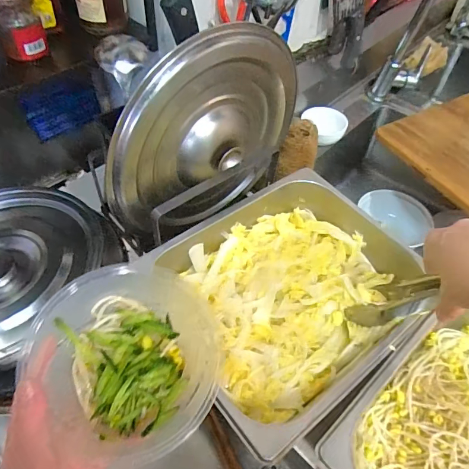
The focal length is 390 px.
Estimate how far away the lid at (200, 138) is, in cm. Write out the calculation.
Endpoints: (261, 24), (134, 230)
Actual span ~ 31.8 cm
Span in the image = sqrt((261 - 134)**2 + (230 - 24)**2) = 242 px
Distance from the camera = focal length * actual span / span in the image = 390 * 31.8 / 242 = 51.2 cm
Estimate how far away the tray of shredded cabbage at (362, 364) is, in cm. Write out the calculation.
Endpoints: (228, 424), (415, 317)
Actual span ~ 28.3 cm
Span in the image = sqrt((415 - 228)**2 + (424 - 317)**2) = 215 px
Distance from the camera = focal length * actual span / span in the image = 390 * 28.3 / 215 = 51.3 cm
